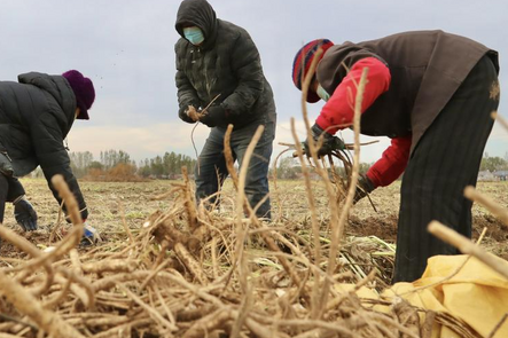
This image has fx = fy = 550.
Tell me how wide the red sleeve @ (348, 94) is.
Options: 0.14 metres | 0.24 metres
0.14 metres
What distance separates the black puffy jacket @ (17, 125) from the camera?
Options: 5.41 metres | 3.02 metres
3.02 metres
If you measured from the camera, would the dark trousers @ (444, 171) or the worker in black jacket @ (225, 99) be closer?
Options: the dark trousers | the worker in black jacket
the dark trousers
How long is the dark trousers @ (444, 171) from one end to the other?
Options: 1.56 metres | 2.70 metres | 0.90 metres
0.90 metres
For this photo, is the red knit hat @ (307, 63) or the crouching worker @ (416, 124) closer to the camera?
Options: the crouching worker | the red knit hat
the crouching worker
